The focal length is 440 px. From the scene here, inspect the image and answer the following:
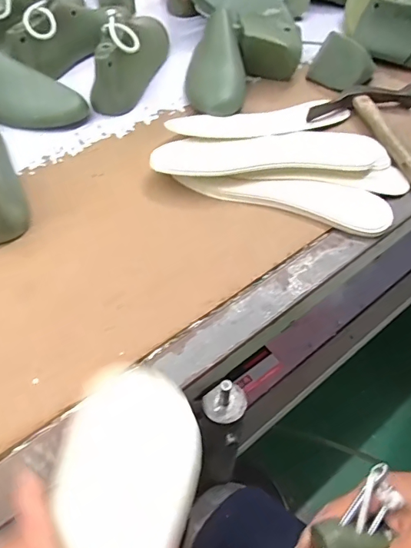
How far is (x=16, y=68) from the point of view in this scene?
0.550 m

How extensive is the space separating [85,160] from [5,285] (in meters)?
0.194

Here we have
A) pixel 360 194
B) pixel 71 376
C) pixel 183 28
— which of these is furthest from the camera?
pixel 183 28

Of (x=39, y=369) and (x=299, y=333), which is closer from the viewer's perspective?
(x=39, y=369)

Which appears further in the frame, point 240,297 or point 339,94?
point 339,94

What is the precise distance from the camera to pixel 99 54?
0.545m

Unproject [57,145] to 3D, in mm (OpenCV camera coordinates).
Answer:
(-184, -159, 548)

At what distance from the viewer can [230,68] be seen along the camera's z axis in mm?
600

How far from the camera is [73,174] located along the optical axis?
515 millimetres

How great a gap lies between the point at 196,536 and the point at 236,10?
0.689 meters

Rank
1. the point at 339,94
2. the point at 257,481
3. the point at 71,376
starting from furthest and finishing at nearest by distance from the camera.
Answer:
1. the point at 257,481
2. the point at 339,94
3. the point at 71,376

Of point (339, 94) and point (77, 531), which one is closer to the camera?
point (77, 531)

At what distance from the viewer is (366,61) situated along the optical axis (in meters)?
0.608

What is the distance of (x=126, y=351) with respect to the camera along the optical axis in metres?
0.381

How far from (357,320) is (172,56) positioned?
581 millimetres

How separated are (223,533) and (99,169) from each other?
0.427 m

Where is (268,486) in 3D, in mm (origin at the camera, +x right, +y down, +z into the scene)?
(142, 479, 1010)

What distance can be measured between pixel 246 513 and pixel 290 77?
58.0 centimetres

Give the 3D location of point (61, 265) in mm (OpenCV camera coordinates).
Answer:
(-139, -8, 425)

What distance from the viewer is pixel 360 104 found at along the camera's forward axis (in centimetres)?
58.3

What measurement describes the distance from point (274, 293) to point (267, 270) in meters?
0.031

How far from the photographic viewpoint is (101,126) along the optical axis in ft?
1.881

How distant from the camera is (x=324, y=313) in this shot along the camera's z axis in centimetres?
85.3
